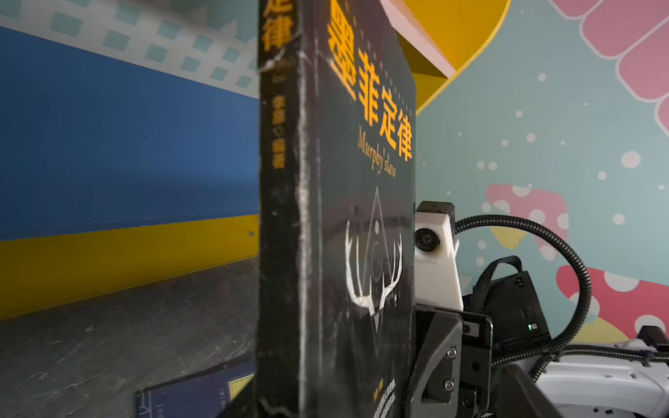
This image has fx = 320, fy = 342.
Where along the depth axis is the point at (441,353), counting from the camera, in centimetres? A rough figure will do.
Around 21 cm.
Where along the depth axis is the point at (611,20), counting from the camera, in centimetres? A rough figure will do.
Around 52 cm.
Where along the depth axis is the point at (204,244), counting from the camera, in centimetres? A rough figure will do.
Around 50 cm.
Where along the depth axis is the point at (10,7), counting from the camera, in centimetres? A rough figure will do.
Around 49 cm.
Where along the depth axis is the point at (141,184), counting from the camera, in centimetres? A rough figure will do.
Around 34 cm.
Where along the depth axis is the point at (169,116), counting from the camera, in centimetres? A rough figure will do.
Around 41 cm.
